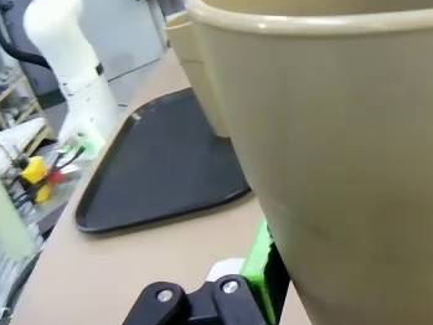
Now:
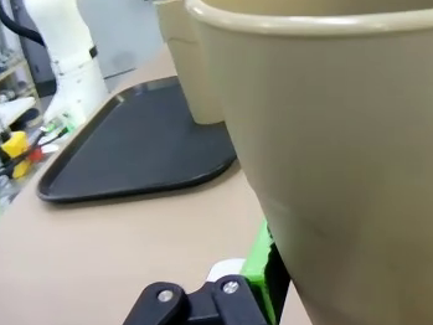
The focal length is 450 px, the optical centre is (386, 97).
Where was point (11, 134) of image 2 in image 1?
[29, 160]
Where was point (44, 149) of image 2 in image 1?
[63, 170]
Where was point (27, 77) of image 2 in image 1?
[28, 92]
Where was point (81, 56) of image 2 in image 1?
[88, 75]
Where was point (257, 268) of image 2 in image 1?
on the gripper
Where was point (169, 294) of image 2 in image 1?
on the gripper
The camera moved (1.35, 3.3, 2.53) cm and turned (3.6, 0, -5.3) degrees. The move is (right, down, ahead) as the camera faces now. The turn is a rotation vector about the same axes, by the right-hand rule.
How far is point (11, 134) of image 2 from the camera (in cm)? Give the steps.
In image 1: (29, 160)
Lens distortion: too large to triangulate
Estimated depth ≈ 74.4 cm
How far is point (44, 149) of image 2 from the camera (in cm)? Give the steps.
In image 1: (63, 170)
Lens distortion: too large to triangulate
Estimated depth ≈ 77.3 cm
